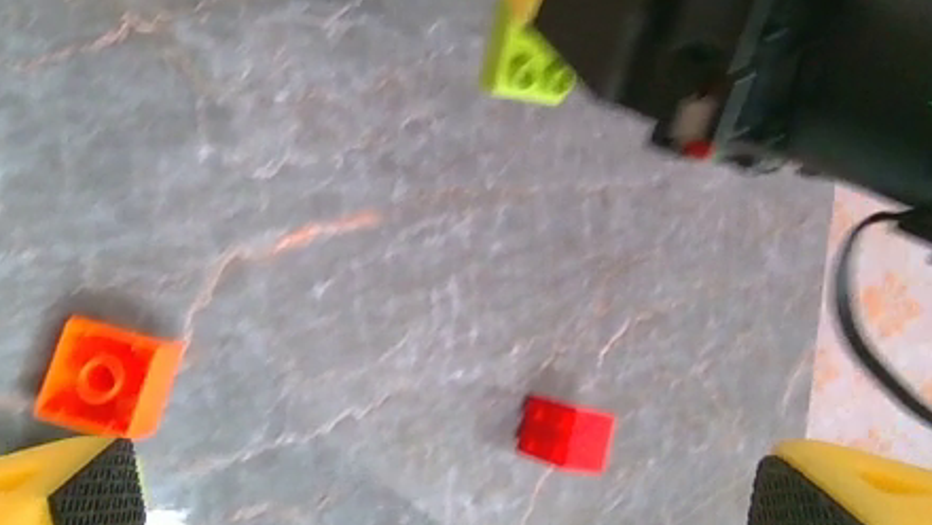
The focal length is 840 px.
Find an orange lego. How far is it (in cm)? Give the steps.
Pixel: (109, 377)
Endpoints: (50, 365), (167, 395)
Size in pixels = √((167 - 50)² + (395 - 365)²) = 121 px
Physical size ≈ 3.8 cm
Distance = focal length · physical size / size in pixels = 840 · 3.8 / 121 = 26.4 cm
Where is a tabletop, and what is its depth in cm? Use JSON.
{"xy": [87, 128], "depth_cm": 27.8}
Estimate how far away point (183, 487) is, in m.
0.31
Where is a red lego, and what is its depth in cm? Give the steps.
Pixel: (566, 432)
Endpoints: (520, 427), (609, 445)
Size in pixels = √((609 - 520)² + (445 - 427)²) = 91 px
Physical size ≈ 4.9 cm
Distance = focal length · physical size / size in pixels = 840 · 4.9 / 91 = 45.2 cm
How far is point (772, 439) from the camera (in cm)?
67.5
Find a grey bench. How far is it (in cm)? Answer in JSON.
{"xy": [87, 83], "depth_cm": 27.7}
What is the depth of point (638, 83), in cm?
21.0
